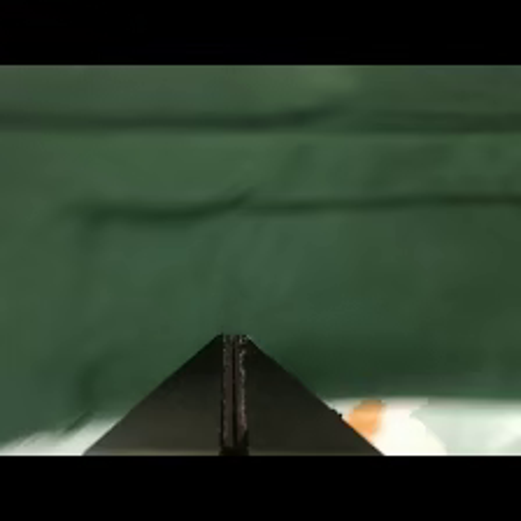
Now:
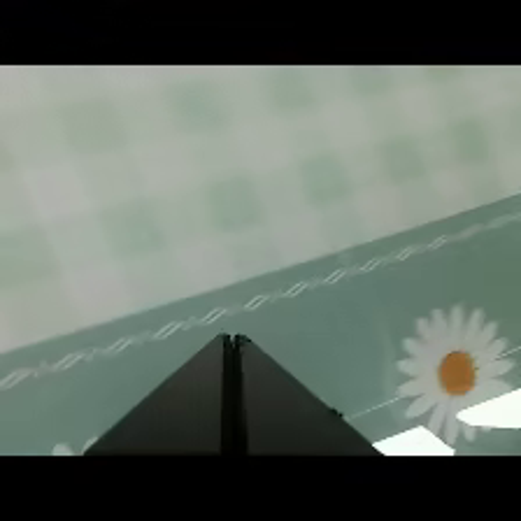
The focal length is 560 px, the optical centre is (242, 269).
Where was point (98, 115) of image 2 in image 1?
out of view
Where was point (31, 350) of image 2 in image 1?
out of view
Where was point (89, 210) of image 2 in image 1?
out of view
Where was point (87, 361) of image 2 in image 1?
out of view
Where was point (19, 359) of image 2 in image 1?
out of view
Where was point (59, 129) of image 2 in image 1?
out of view
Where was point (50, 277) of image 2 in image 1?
out of view
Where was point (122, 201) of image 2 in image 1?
out of view
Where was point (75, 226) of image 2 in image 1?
out of view
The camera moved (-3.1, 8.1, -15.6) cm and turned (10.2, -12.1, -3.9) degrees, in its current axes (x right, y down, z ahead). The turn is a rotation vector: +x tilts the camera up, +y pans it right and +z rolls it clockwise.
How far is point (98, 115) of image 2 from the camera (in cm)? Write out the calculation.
Match in image 1: out of view, so can't triangulate
Depth by eye ~ 37.9 cm
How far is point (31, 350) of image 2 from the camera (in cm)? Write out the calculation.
Match in image 1: out of view, so can't triangulate
Depth by eye ~ 35.5 cm
